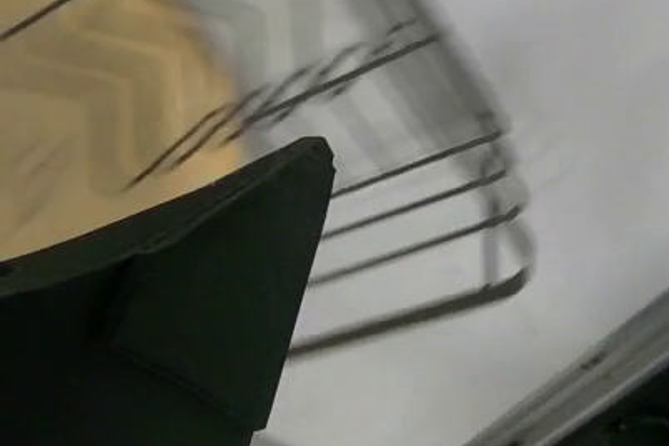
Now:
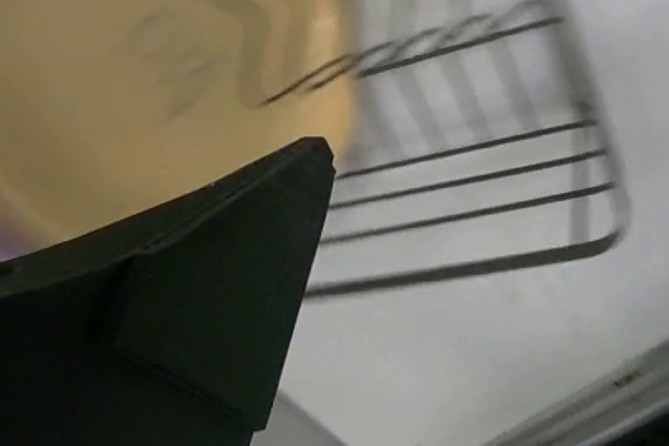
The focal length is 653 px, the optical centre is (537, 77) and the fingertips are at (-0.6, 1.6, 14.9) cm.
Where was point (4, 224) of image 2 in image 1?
out of view
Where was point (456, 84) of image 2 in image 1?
[347, 116]
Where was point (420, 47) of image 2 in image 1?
[295, 89]
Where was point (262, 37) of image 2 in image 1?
[111, 112]
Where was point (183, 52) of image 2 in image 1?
[18, 150]
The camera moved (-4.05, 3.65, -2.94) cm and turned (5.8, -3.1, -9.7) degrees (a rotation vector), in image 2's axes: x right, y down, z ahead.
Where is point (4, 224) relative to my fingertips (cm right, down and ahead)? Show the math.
In image 1: out of view, so can't triangulate
Estimated depth ≈ 23.4 cm
Right of the camera ≈ -19.4 cm
Down from the camera ≈ 5.3 cm
From the fingertips = (right, down, depth) − fingertips = (-19.4, 5.3, 23.4) − (-0.6, 1.6, 14.9) = (-18.8, 3.7, 8.5) cm
Between the fingers? no
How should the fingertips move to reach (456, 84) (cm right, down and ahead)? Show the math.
In image 1: (347, 116)
Lens distortion: small
With the camera's turn undone = (347, 116) rotated by (-5.8, 3.1, 9.7) degrees = (374, 152)
Parallax in x = 374 − 456 = -82 px
Pixels from centre = 374 − 537 = -163 px
Depth = (focal length × move right − pixels from centre × move ahead) / parallax = (653 × (-4.05) − (-163) × (-2.94)) / (-82) = (-2644.65 − 479.22) / (-82) = -3123.87 / (-82) = 38.1 cm
Right of the camera = (x − centre x) × depth / focal length = (456 − 537) × 38.1 / 653 = -4.7 cm
Down from the camera = (y − centre y) × depth / focal length = (84 − 77) × 38.1 / 653 = 0.4 cm
From the fingertips = (right, down, depth) − fingertips = (-4.7, 0.4, 38.1) − (-0.6, 1.6, 14.9) = (-4.1, -1.2, 23.2) cm
Between the fingers? no
